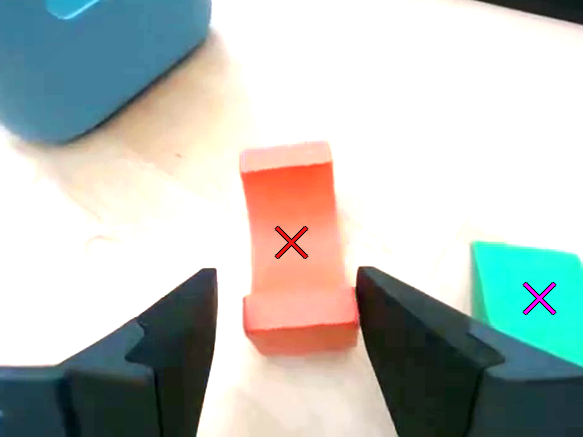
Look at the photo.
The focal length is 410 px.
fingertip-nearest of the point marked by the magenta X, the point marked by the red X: point marked by the red X
